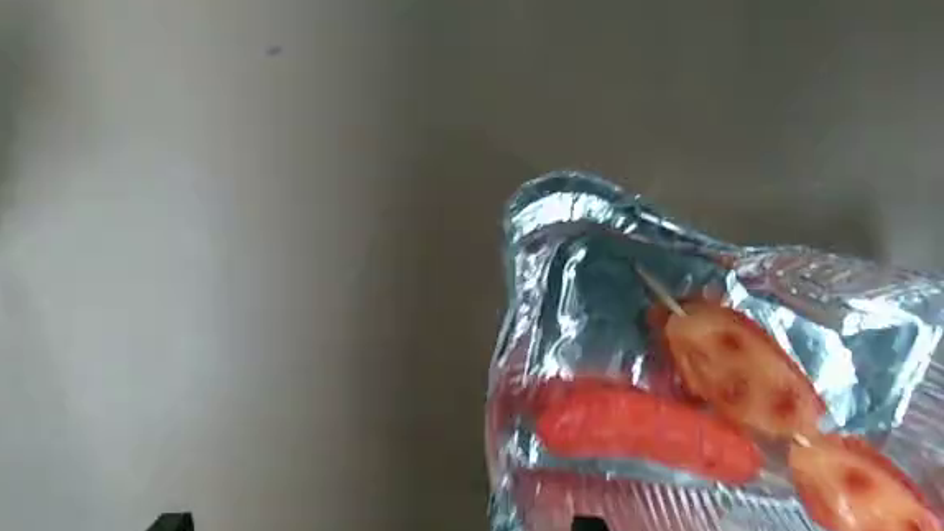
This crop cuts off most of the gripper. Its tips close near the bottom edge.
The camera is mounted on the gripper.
* **the red-orange ingredients at (x=763, y=406) distance along gripper axis (centimetres):** 8.6
* **hand-cam up/down offset from the gripper axis to the red-orange ingredients at (x=763, y=406) (centimetres):** up 0.7
* **the red-orange ingredients at (x=763, y=406) lateral side relative to the gripper:** right
